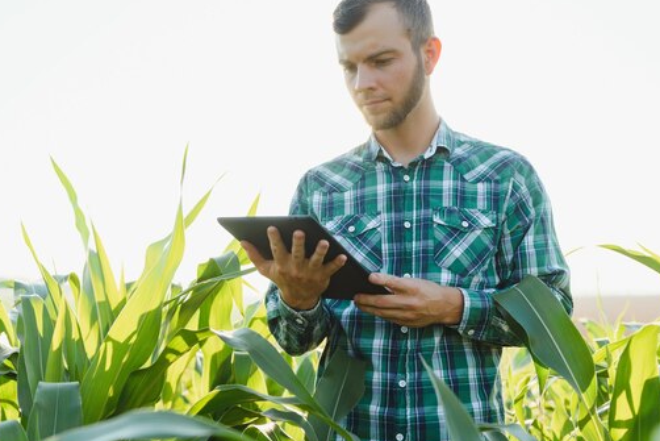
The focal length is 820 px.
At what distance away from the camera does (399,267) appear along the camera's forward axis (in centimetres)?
117

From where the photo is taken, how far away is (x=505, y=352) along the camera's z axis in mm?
1924

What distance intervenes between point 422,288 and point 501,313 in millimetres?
114

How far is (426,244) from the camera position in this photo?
3.82 ft

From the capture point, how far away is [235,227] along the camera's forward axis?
1004 millimetres

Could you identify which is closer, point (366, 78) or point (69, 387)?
point (69, 387)

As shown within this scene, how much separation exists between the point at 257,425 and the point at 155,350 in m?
0.16

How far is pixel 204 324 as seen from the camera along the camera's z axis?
1152 mm

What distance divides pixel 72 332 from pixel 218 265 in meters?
0.21

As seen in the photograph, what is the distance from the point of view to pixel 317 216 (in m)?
1.28

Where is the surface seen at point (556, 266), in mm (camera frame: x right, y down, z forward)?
(311, 63, 1130)

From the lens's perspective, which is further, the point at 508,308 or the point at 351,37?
the point at 351,37

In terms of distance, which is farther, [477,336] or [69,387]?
[477,336]

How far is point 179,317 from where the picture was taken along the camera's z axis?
40.4 inches

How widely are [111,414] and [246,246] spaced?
0.26m

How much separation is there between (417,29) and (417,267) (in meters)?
0.35

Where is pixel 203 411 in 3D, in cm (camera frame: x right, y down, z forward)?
(-15, 23, 96)

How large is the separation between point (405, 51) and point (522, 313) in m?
0.43

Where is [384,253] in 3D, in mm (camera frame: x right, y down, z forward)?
(79, 47, 1183)

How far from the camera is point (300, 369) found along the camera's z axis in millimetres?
1461

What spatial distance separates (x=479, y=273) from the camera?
115 cm

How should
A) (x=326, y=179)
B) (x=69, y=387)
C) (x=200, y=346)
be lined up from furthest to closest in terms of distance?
(x=326, y=179)
(x=200, y=346)
(x=69, y=387)

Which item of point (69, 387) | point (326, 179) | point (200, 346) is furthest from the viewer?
point (326, 179)
